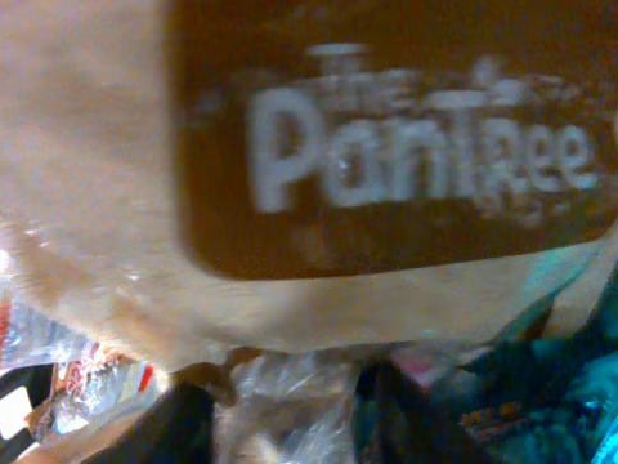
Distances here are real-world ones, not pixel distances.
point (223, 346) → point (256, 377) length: 1.0 centimetres
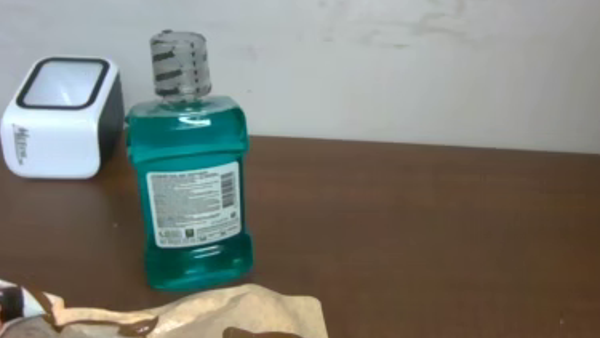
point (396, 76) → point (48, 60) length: 37.6 centimetres
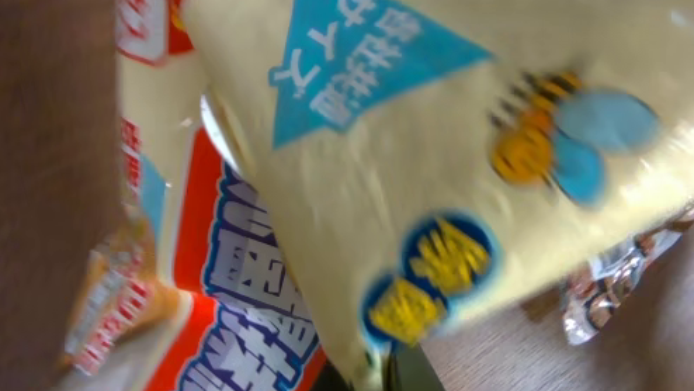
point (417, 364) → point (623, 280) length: 21.3 centimetres
